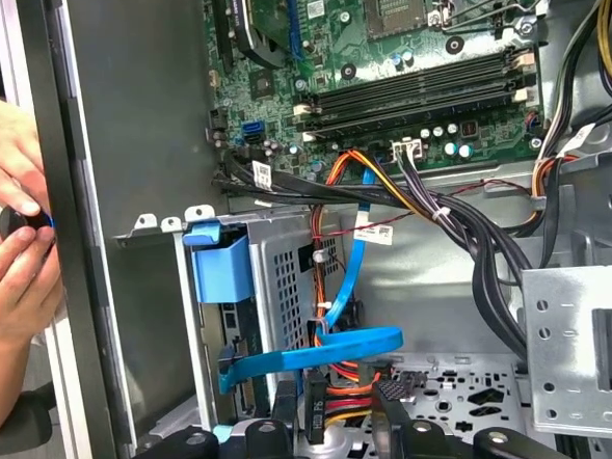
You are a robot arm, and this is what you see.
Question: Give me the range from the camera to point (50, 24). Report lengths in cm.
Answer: 20.6 cm

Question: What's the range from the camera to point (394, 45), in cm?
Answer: 29.3 cm

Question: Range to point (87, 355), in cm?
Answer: 21.4 cm

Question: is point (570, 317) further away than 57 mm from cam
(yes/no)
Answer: yes

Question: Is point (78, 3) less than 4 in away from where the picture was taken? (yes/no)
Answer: no

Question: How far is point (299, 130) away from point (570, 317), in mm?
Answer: 216 mm

